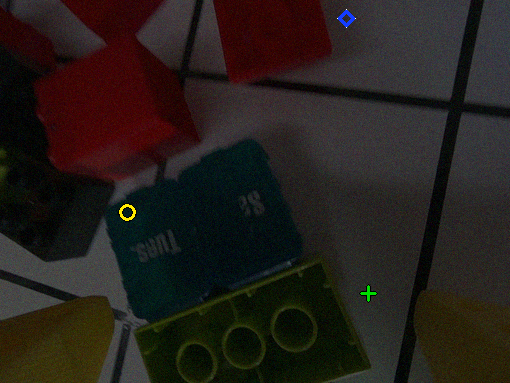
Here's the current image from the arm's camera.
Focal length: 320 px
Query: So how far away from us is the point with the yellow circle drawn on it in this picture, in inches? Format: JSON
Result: {"value_in": 4.0}
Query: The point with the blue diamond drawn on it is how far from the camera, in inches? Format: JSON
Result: {"value_in": 4.4}
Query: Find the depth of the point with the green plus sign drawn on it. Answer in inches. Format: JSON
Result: {"value_in": 4.1}
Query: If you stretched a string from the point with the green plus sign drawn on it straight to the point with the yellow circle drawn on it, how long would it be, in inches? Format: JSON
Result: {"value_in": 3.3}
